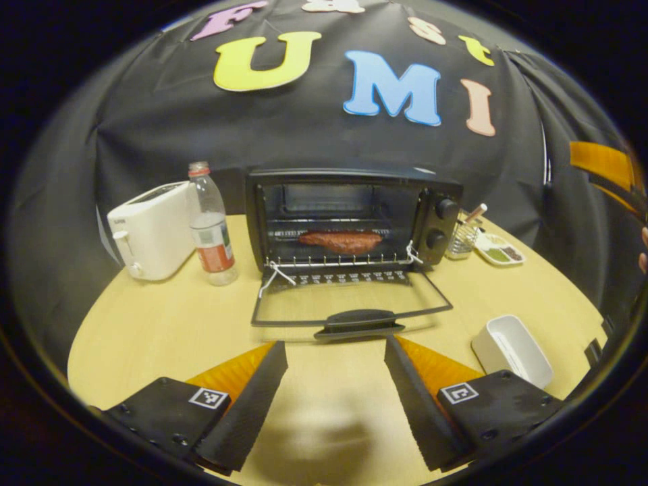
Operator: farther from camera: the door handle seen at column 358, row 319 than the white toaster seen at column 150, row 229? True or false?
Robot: False.
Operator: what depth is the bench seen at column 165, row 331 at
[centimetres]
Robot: 24.9
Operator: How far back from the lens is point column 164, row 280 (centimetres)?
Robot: 36.4
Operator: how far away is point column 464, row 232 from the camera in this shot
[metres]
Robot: 0.415
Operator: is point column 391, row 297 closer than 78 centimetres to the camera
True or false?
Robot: True.
